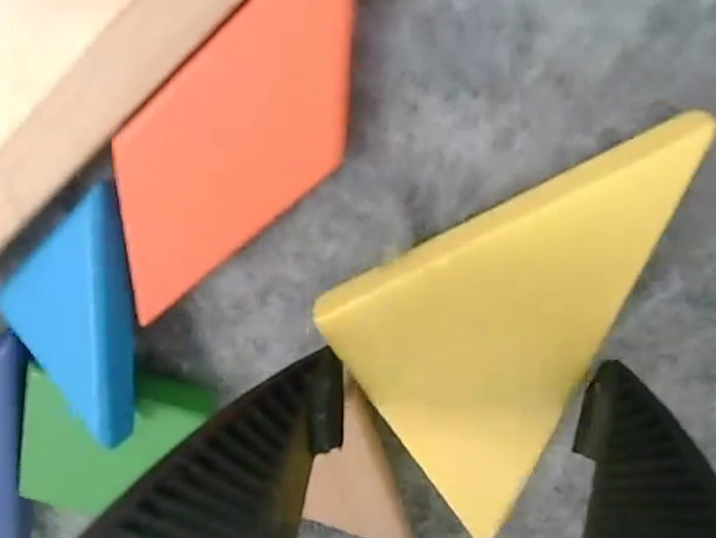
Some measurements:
Checking: how far is the spot at pixel (x=42, y=306) from my camera right now?
Answer:
120 millimeters
what is distance of the spot at pixel (x=413, y=493) to the camera
Answer:
143 millimeters
Give me the depth of the spot at pixel (x=447, y=167).
Answer:
109 millimeters
Check whether the spot at pixel (x=470, y=376) lies at a greater depth than the spot at pixel (x=631, y=158). Yes or no?
Answer:
yes
